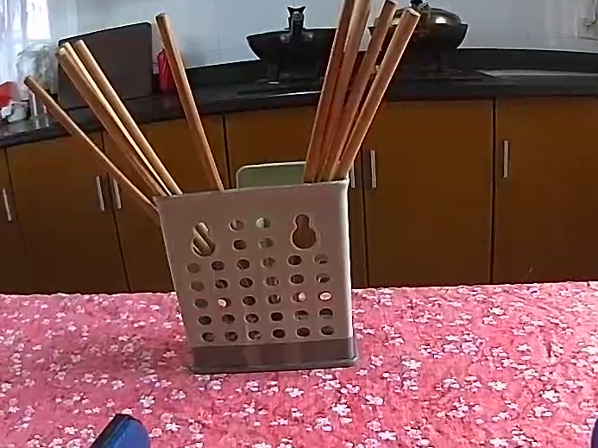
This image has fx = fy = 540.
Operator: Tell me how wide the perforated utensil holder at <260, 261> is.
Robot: It's about 0.127 metres across.
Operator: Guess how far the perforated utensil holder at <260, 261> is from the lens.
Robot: 0.360 metres.
